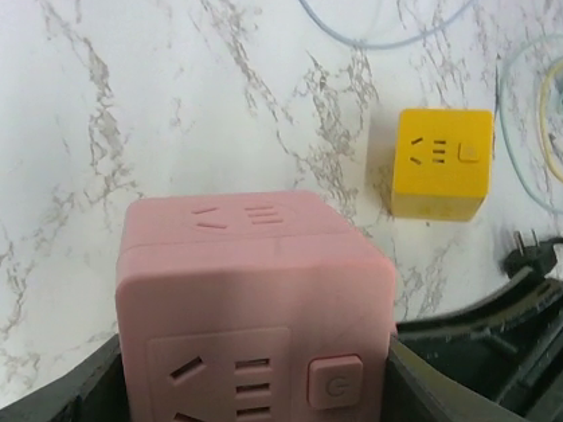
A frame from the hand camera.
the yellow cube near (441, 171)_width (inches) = 2.3
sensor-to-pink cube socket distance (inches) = 4.2
